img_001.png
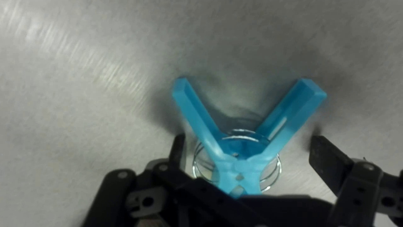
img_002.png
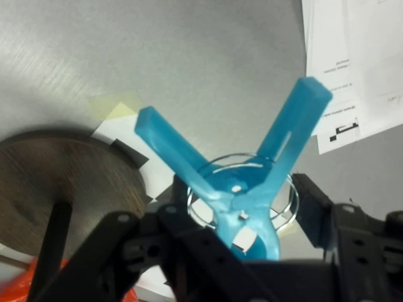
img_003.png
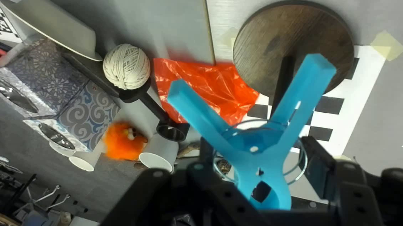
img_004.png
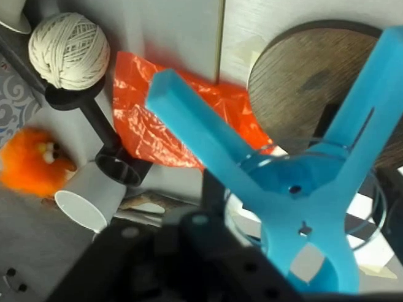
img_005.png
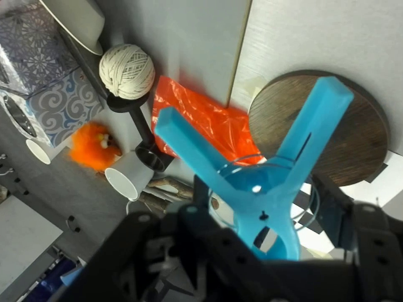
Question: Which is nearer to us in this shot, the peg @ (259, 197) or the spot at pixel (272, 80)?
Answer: The peg @ (259, 197) is nearer the lens.

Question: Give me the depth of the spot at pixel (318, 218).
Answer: 0.156 meters from the camera.

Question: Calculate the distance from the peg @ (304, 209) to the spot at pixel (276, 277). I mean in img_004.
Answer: Roughly 0.077 meters in a straight line.

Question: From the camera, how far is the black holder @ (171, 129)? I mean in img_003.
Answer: Its depth is about 0.596 meters.

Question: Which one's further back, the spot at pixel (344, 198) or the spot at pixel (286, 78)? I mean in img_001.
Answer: The spot at pixel (286, 78) lies farther out.

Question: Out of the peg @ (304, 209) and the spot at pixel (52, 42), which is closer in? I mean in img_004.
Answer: The peg @ (304, 209).

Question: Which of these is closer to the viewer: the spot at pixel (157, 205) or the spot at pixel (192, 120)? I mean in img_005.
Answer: That would be the spot at pixel (192, 120).

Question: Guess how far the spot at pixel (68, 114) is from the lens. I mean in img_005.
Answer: Looks like 0.566 meters.

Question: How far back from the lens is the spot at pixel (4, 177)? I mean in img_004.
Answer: I'd say 0.695 meters.

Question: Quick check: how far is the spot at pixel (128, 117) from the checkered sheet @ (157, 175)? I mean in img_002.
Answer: 0.073 meters

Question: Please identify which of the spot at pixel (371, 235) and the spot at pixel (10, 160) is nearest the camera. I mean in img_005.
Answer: It looks like the spot at pixel (371, 235) is nearer.

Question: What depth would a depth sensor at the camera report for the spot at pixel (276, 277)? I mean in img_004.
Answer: It's 0.093 meters away.

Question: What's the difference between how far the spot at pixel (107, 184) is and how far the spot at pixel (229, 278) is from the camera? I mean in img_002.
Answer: Looks like 0.204 meters.

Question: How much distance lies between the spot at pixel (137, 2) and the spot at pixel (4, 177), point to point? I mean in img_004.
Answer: They're about 0.404 meters apart.

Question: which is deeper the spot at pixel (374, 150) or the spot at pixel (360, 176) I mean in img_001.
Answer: The spot at pixel (374, 150) is the more distant one.

